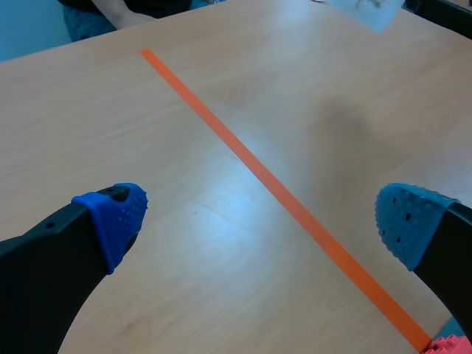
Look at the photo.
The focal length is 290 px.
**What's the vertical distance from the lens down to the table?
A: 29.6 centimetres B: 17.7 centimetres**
A: 29.6 centimetres

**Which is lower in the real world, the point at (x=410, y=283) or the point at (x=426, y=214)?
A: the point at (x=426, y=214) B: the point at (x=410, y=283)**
B: the point at (x=410, y=283)

